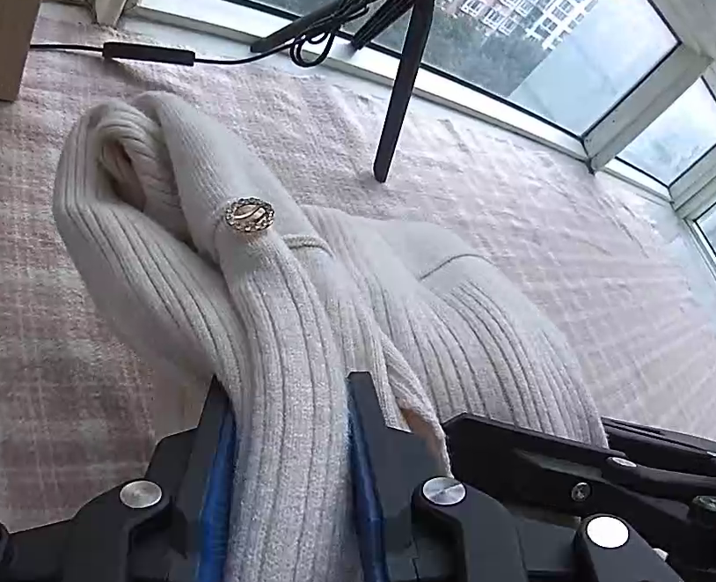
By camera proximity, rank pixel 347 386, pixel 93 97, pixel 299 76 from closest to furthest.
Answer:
pixel 347 386 < pixel 93 97 < pixel 299 76

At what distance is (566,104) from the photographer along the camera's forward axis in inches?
31.80

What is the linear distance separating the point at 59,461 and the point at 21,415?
1.04 inches

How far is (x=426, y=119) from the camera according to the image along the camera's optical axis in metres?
0.603

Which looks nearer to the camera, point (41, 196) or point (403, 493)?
point (403, 493)

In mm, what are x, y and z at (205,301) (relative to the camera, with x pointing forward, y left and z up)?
(110, 32, -2)

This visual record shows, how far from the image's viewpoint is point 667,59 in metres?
0.773

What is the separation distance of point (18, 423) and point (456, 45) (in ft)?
1.994

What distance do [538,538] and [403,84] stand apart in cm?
39.3

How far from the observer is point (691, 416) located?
2.188ft

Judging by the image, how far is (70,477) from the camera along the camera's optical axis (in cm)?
19.7

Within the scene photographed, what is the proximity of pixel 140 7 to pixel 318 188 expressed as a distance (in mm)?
216

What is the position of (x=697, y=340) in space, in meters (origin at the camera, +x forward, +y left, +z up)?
(0.864, -0.636, -0.104)

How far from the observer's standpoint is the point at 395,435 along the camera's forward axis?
96 millimetres

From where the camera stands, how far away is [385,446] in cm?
9.2

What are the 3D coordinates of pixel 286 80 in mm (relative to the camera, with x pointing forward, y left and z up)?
(470, 64, 194)

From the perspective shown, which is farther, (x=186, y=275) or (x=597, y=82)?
(x=597, y=82)

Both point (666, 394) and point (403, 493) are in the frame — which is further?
point (666, 394)

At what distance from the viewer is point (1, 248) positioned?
227 mm

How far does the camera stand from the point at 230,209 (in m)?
0.117

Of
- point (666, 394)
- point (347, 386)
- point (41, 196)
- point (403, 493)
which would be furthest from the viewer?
point (666, 394)

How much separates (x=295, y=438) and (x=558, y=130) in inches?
35.42
